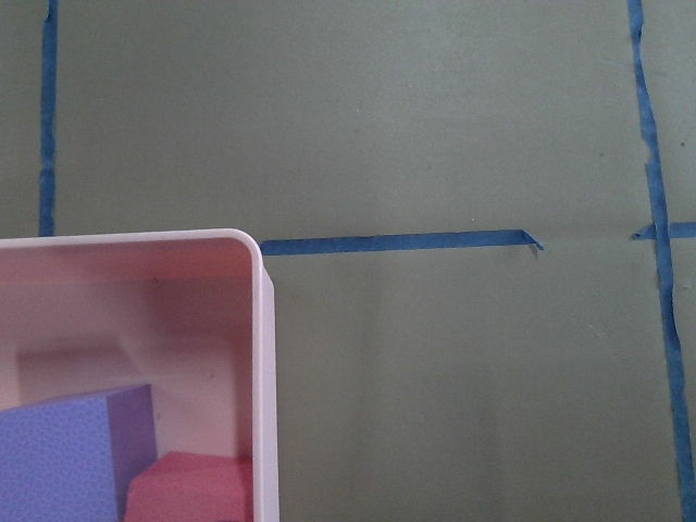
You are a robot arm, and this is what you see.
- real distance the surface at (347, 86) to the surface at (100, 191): 0.177 m
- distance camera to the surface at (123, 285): 0.320 m
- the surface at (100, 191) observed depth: 0.329 m
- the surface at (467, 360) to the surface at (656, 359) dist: 0.120 m
